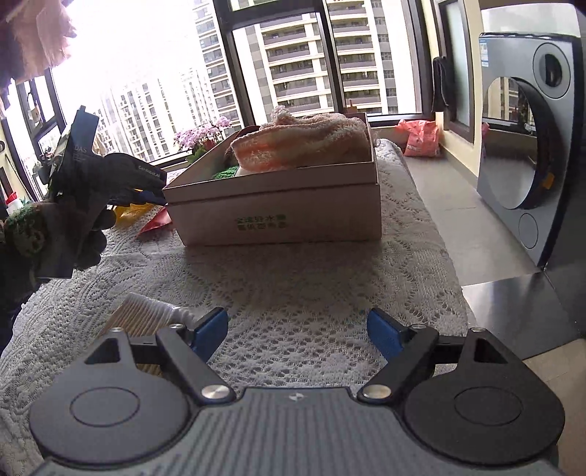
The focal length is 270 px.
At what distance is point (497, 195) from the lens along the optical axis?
2.938 ft

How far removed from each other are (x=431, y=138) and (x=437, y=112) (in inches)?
9.02

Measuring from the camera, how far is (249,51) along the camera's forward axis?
1.57m

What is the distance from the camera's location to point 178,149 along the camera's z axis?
6.911 feet

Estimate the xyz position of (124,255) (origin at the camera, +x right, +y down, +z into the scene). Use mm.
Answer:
(-215, 10, 293)

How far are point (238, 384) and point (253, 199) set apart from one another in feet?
0.48

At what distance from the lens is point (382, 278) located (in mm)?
192

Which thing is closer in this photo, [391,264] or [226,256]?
[391,264]

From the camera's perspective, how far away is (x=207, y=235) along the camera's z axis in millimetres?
262

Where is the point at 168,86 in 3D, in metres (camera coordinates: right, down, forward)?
(-1.032, -1.298, 1.751)

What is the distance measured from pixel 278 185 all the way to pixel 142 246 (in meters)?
0.20

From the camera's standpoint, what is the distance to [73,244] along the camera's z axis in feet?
0.68

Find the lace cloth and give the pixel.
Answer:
(293, 278)

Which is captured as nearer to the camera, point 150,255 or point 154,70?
point 150,255

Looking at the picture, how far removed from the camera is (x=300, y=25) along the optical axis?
143.3cm

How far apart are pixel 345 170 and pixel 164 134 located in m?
2.36

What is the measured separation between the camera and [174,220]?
260 millimetres

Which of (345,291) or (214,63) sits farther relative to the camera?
(214,63)
